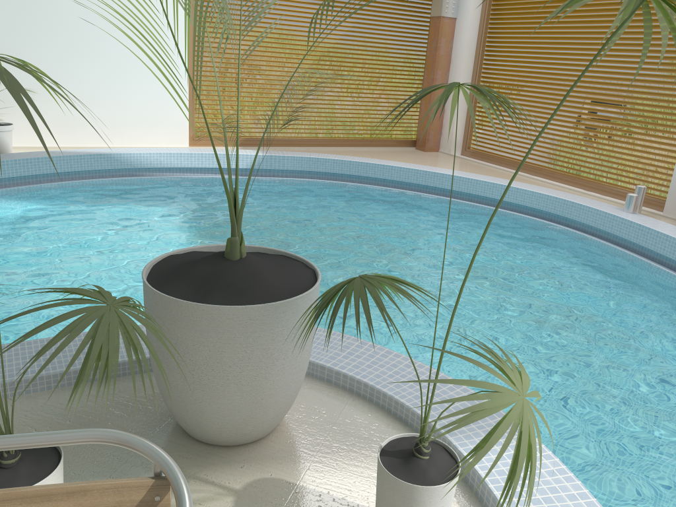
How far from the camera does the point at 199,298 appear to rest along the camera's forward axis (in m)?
2.00

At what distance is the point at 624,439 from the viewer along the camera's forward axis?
2.92 metres

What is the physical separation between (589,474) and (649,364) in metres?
1.40

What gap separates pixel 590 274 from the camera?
17.4 ft

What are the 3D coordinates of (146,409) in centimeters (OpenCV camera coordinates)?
(-79, 65, 242)

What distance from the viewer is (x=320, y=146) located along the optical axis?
385 inches

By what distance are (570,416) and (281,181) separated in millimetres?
5803

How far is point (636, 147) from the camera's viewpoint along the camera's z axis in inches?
515

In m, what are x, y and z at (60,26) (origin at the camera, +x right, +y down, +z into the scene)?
(-3.53, -2.89, 7.45)

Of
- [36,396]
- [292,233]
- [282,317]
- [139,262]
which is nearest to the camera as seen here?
[282,317]

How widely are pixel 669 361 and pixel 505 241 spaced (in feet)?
8.27

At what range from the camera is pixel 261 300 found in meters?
2.01

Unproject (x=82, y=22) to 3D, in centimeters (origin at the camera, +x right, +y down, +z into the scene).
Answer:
(-329, -297, 754)

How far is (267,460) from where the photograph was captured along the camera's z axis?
2179 mm

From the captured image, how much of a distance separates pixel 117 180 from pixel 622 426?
6.44 m

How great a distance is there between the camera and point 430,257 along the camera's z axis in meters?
5.46

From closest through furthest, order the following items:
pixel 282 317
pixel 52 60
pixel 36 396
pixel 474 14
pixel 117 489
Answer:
1. pixel 117 489
2. pixel 282 317
3. pixel 36 396
4. pixel 52 60
5. pixel 474 14

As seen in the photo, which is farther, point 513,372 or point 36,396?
point 36,396

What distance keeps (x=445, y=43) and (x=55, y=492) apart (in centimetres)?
971

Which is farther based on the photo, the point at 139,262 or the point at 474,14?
the point at 474,14

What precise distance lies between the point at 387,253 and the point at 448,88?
403cm

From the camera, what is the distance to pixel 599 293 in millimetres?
4879
